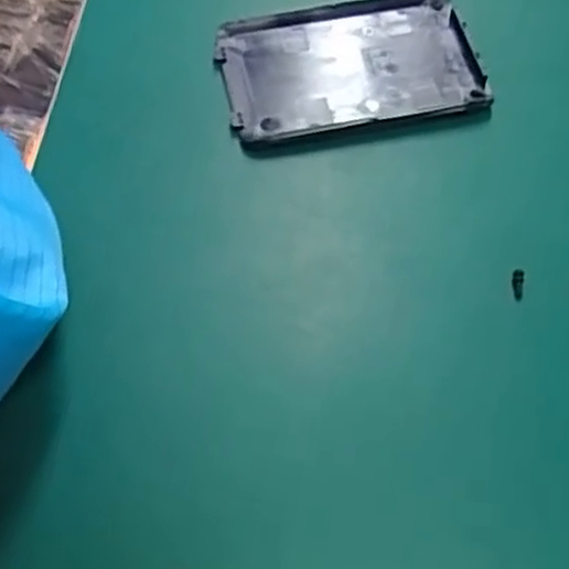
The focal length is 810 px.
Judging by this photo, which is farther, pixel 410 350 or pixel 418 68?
pixel 418 68

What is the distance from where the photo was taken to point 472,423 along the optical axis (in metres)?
0.294

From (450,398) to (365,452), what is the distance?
3.7 cm

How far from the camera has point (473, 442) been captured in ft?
0.957

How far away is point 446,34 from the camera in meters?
0.363

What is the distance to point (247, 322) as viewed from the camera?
311mm

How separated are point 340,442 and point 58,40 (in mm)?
928

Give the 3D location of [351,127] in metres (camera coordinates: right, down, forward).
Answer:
(0.028, -0.067, 0.341)

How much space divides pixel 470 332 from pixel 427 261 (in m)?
0.032

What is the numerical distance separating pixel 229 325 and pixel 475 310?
0.094m

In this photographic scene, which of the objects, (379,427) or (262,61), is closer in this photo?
(379,427)

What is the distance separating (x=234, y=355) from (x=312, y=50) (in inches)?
5.75

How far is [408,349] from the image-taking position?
30.2 cm

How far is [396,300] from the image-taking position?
12.17 inches

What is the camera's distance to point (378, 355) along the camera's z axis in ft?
0.991

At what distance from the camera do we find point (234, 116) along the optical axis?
342 millimetres

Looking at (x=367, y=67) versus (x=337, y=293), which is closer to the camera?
(x=337, y=293)

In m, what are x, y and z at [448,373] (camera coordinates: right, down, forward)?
(0.060, 0.032, 0.299)

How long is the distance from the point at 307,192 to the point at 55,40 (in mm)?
875

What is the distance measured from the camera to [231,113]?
1.125 feet

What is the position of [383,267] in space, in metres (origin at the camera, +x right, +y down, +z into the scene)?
(0.038, -0.007, 0.314)
